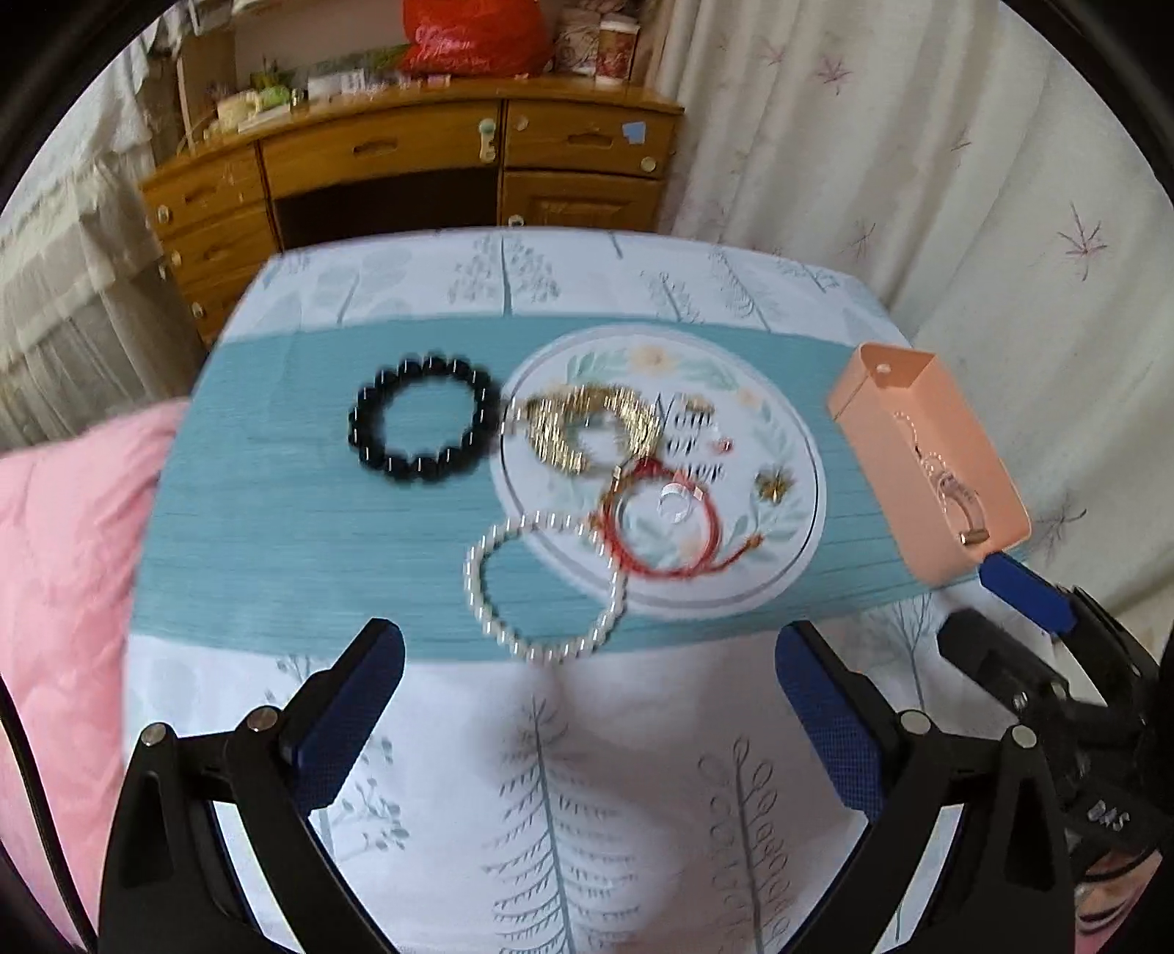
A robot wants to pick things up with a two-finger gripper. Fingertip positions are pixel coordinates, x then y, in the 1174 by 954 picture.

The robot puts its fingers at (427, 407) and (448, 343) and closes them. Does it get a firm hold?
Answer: Yes

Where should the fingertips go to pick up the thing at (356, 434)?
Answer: [[453, 410], [517, 394]]

